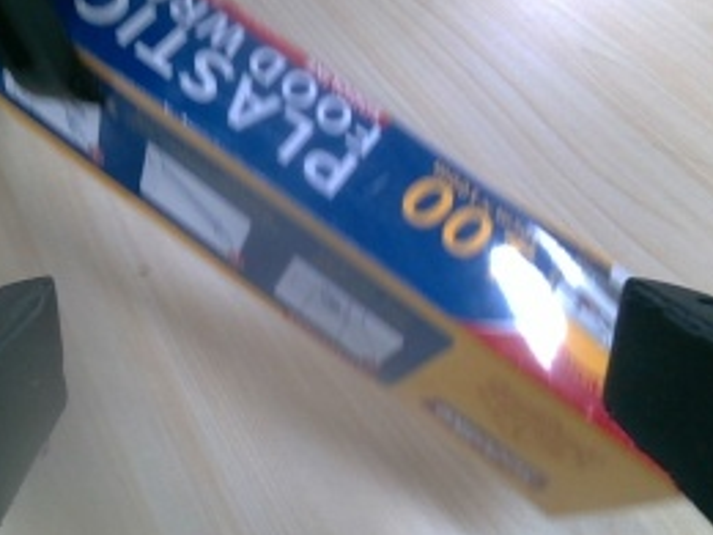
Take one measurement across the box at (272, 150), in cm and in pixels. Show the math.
Actual span ~ 6.3 cm
Opposite edges: (200, 248), (331, 71)
Span in pixels = sqrt((331 - 200)**2 + (248 - 71)**2) = 220 px
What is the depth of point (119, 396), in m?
0.262
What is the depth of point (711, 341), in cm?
7.4
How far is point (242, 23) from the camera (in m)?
0.159
